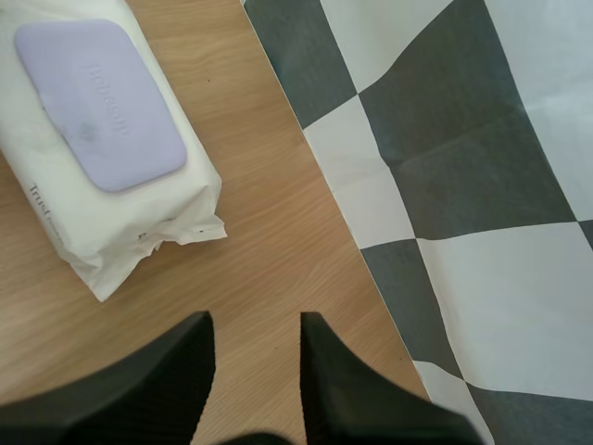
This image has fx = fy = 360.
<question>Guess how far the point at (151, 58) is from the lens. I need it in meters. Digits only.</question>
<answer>0.252</answer>
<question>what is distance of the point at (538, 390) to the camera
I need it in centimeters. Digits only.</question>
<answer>30.7</answer>
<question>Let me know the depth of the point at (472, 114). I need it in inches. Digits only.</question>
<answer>9.7</answer>
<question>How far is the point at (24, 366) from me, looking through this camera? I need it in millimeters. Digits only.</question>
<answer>243</answer>
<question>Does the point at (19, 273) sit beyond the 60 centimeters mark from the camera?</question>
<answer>no</answer>
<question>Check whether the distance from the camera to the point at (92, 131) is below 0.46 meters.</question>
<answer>yes</answer>
